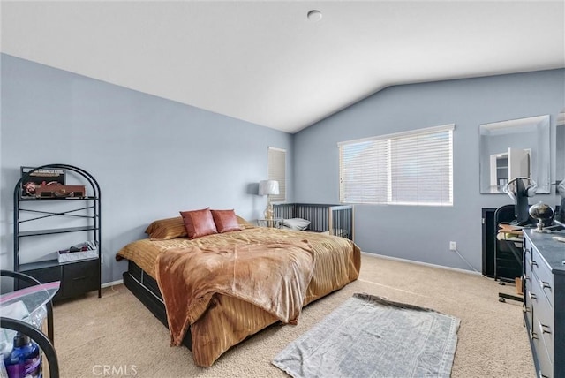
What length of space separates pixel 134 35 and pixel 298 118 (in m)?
2.95

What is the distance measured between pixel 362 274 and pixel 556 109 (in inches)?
116

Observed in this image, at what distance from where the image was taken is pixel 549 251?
1.37 metres

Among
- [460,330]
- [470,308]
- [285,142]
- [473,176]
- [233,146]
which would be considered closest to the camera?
[460,330]

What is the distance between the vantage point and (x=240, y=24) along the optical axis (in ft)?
7.88

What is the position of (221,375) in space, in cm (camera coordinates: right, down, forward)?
(-38, 115, 156)

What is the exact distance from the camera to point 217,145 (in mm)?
4156

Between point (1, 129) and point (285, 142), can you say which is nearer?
point (1, 129)

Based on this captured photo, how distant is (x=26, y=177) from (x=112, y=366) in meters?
2.04

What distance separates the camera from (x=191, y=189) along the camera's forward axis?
150 inches

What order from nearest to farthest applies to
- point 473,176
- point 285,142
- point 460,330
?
point 460,330
point 473,176
point 285,142

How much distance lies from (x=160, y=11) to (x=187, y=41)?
0.40 meters

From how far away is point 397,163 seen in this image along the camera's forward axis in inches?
161

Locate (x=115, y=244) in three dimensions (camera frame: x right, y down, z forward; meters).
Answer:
(-2.04, 0.67, 3.09)

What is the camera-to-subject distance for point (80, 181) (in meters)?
2.88

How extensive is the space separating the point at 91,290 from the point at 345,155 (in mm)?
4147

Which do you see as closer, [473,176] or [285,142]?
[473,176]

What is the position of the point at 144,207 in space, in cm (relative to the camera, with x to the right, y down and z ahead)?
(-182, 24, 333)

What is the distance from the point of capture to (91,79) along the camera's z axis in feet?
9.55

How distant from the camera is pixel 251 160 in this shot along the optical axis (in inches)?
183

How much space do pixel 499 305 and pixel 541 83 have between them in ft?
8.46

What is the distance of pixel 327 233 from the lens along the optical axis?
4.06m
